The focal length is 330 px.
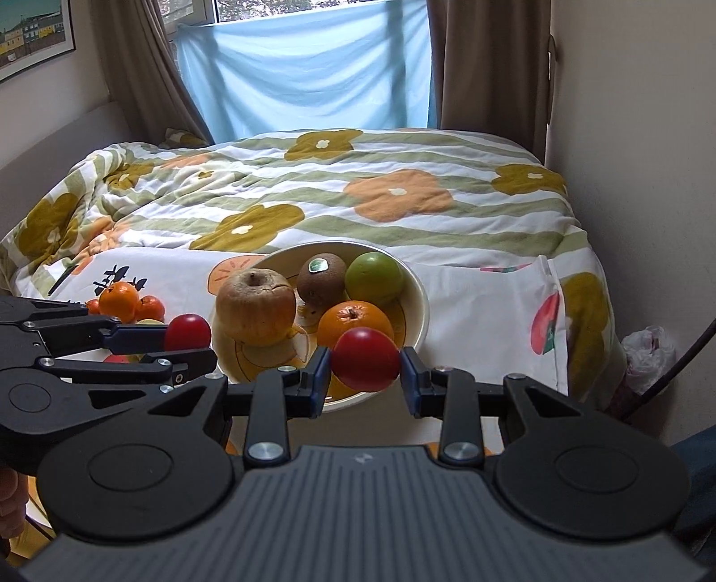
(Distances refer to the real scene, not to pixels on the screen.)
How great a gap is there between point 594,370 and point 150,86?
215.6 cm

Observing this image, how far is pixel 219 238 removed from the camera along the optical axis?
0.790 metres

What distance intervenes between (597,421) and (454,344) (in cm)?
23.7

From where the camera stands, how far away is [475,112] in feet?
4.095

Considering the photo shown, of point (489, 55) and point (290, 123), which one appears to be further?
point (290, 123)

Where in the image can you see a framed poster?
[31, 35]

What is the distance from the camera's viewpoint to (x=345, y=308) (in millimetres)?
261

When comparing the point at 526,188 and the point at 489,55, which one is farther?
the point at 489,55

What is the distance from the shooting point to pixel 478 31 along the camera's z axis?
3.245 ft

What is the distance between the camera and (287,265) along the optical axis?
0.360 m

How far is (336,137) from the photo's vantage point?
1186mm

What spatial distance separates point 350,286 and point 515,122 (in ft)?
4.365

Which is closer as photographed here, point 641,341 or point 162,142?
point 641,341

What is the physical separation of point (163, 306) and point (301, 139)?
1.055 meters

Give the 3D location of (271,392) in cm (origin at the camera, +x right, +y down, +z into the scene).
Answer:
(-2.4, 3.2, 8.4)

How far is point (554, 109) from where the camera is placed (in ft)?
3.476

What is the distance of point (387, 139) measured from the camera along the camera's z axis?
3.727 ft

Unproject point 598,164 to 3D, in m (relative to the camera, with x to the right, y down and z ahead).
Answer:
(0.739, -0.346, 0.809)
